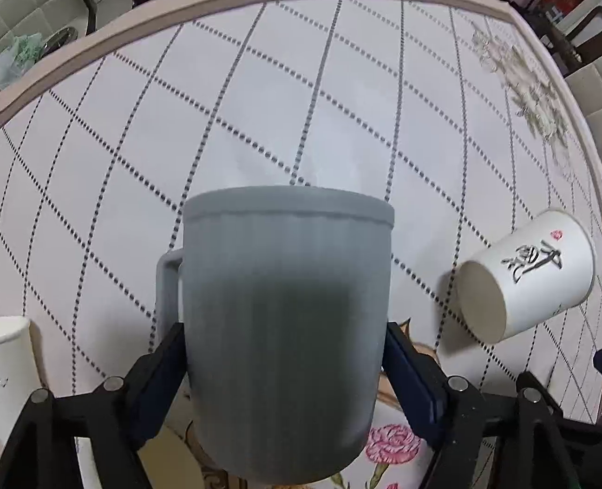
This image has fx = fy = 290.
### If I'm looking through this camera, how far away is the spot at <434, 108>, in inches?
Its depth is about 7.0 in.

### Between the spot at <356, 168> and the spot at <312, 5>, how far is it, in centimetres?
Roughly 15.4 cm in a straight line.

